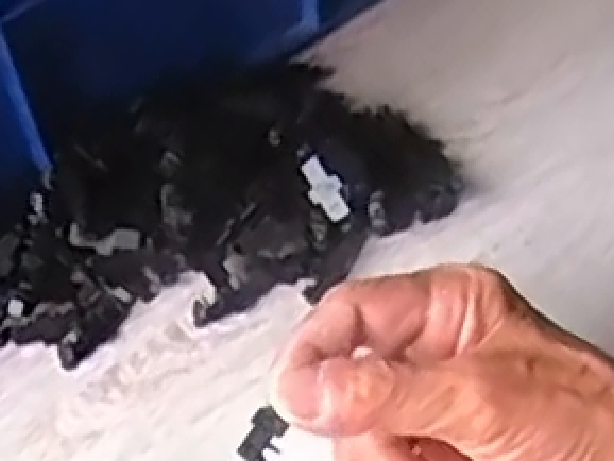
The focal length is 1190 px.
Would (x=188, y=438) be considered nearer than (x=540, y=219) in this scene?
Yes

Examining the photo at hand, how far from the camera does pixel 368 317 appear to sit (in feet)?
1.24

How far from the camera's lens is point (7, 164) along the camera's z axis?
19.26 inches

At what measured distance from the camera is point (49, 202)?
494 millimetres

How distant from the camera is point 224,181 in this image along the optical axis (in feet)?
1.63

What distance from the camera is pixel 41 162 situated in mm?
498

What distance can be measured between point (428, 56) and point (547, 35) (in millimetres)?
58

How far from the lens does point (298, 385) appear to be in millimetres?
352

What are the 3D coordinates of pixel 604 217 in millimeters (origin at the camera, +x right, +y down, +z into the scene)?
(128, -6, 502)

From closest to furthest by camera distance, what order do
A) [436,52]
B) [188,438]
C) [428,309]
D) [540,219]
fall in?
1. [428,309]
2. [188,438]
3. [540,219]
4. [436,52]

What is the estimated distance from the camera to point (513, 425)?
0.34 m

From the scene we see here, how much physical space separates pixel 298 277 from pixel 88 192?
0.09m

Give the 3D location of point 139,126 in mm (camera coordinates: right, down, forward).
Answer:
(-70, -43, 516)

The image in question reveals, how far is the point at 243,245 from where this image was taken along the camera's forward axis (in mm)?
499

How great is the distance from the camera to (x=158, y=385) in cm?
46.8

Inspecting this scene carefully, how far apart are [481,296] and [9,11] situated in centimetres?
19.9

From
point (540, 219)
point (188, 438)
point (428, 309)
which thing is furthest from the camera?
point (540, 219)

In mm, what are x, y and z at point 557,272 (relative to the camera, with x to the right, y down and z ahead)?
(104, 17, 486)

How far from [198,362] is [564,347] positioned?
16.6 cm

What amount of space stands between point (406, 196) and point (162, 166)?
10.3 centimetres

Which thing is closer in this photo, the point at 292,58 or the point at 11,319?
the point at 11,319

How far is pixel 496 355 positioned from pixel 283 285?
149 millimetres
